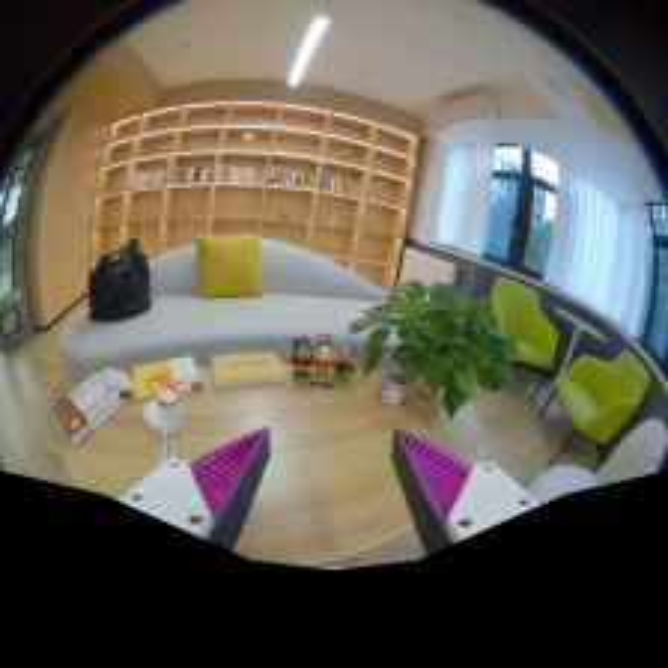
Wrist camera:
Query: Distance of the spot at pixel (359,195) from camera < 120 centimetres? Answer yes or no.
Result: No
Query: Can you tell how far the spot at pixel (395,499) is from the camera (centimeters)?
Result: 42 centimetres
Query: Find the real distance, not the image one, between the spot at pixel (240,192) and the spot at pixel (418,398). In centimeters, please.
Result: 275 centimetres
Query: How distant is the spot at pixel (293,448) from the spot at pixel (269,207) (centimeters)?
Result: 274 centimetres
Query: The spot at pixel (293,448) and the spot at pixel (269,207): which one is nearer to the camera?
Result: The spot at pixel (293,448)
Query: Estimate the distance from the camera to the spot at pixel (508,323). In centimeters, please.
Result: 192 centimetres
